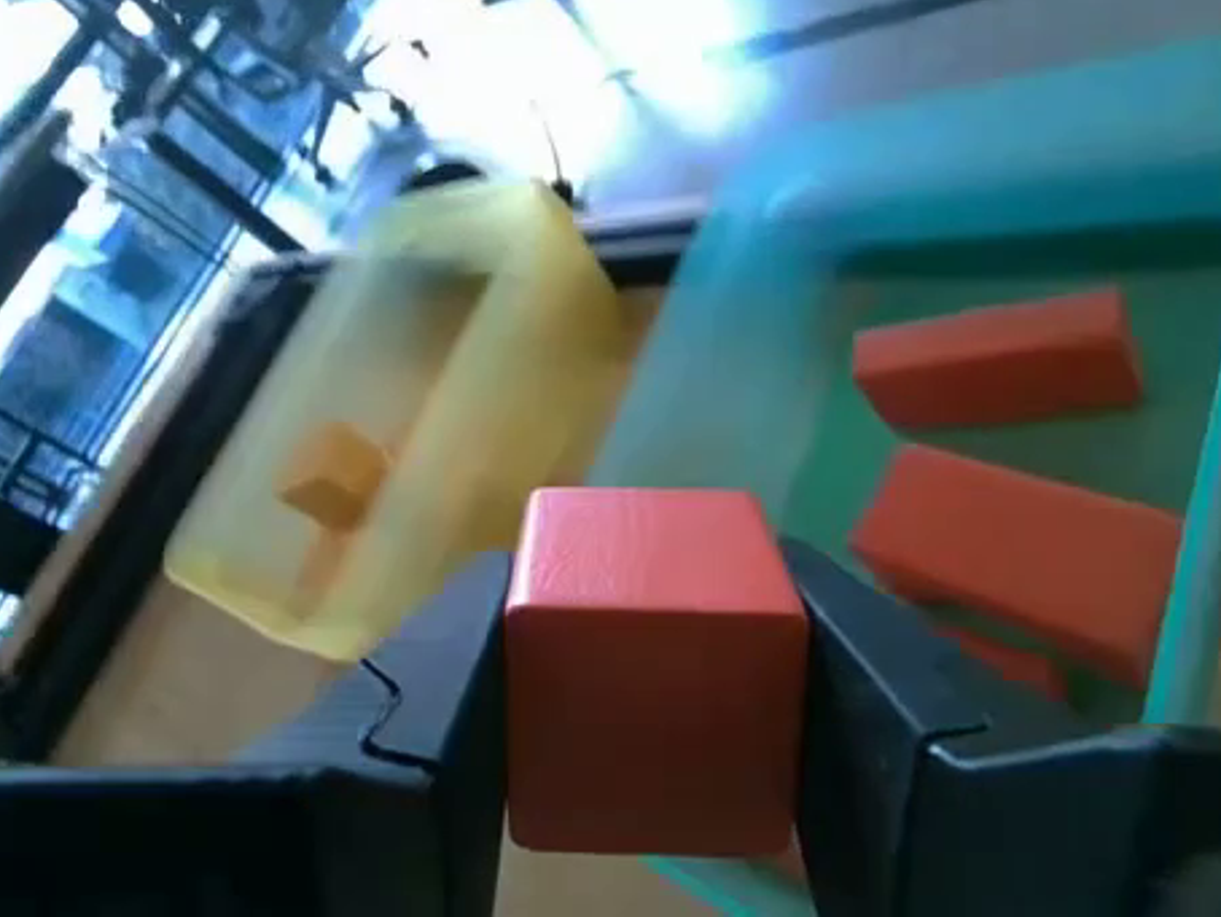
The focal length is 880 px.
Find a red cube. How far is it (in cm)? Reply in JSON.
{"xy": [657, 654], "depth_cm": 8.4}
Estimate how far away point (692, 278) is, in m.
0.244
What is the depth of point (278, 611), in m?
0.342
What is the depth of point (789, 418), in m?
0.273
